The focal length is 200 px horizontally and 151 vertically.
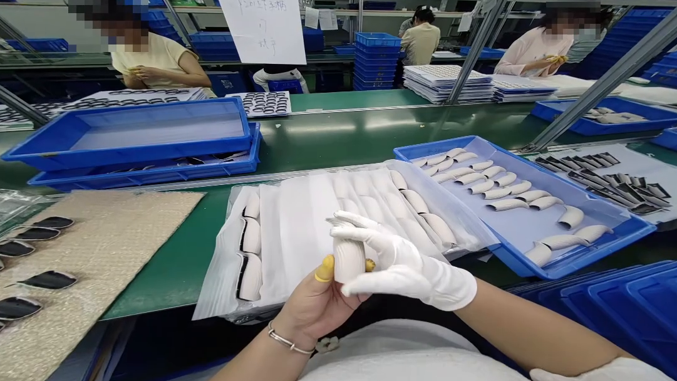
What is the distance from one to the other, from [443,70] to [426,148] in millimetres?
1017

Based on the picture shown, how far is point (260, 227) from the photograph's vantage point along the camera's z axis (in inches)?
16.94

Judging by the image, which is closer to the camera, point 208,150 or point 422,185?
point 422,185

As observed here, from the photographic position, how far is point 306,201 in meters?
0.476

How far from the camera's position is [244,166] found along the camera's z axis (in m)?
0.661

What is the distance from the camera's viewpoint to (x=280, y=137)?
330.4 centimetres

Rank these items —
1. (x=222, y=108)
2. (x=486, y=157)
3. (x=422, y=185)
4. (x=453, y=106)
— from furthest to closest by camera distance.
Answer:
(x=453, y=106) > (x=222, y=108) > (x=486, y=157) > (x=422, y=185)

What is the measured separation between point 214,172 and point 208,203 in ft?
0.490

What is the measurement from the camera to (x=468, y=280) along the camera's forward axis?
8.36 inches

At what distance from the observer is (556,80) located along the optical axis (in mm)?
1268

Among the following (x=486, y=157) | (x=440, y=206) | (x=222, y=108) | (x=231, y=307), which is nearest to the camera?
(x=231, y=307)

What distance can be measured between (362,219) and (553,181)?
69.2 cm

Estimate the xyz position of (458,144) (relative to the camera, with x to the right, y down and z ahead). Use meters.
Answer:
(0.478, -0.242, 0.732)

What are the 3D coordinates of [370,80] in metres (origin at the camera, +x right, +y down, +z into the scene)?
(0.371, -1.658, 2.212)

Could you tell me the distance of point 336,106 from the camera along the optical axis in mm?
2031

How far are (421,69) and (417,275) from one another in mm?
1617

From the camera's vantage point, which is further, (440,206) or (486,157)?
(486,157)

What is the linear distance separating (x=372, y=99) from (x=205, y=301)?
182.3 centimetres

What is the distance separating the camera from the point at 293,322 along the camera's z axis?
0.726ft

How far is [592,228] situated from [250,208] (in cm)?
86.3

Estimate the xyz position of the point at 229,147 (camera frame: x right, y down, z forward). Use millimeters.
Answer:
(-357, -188, 689)

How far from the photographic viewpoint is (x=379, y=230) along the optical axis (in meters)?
0.233
